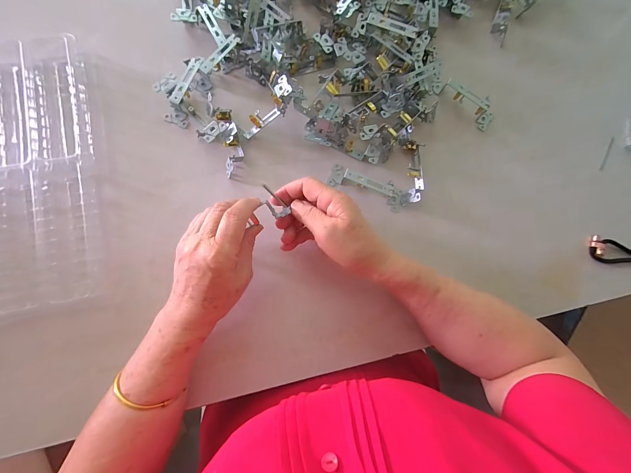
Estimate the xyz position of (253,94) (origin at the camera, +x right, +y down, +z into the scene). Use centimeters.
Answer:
(-8.9, -20.3, 38.5)

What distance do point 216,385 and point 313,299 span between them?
0.153 metres

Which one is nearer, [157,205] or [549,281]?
[157,205]

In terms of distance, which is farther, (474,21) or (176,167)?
(474,21)

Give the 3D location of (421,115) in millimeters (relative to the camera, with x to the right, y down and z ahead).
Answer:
(151, -172, 383)

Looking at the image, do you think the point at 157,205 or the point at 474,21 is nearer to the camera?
the point at 157,205

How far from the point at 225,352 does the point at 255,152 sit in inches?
10.31

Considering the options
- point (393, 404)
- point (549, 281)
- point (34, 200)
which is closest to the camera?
point (393, 404)

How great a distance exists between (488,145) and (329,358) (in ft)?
1.252

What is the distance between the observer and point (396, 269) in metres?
0.283

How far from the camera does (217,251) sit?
251 millimetres

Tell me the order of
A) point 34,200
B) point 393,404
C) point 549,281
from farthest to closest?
1. point 549,281
2. point 34,200
3. point 393,404

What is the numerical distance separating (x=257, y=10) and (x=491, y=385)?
54.9 cm

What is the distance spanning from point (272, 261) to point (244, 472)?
203 millimetres

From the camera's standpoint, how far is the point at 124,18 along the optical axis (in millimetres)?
384

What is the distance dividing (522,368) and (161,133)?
51.8 centimetres

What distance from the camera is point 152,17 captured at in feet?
1.279

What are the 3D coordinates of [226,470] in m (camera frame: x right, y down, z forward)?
(-0.068, 0.180, 0.207)

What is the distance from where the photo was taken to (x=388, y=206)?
37.1 centimetres

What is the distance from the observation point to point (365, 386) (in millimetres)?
245

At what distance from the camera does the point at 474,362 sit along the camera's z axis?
30.9 centimetres

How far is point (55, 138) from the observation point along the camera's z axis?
348 mm

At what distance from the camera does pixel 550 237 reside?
38.7cm
